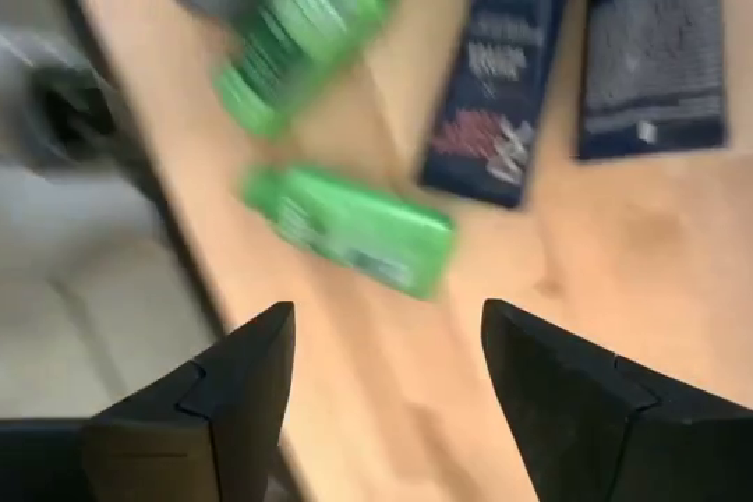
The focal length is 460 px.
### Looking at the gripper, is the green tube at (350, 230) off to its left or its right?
Left, judging by the image.

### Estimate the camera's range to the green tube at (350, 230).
Roughly 18.6cm from the viewpoint.

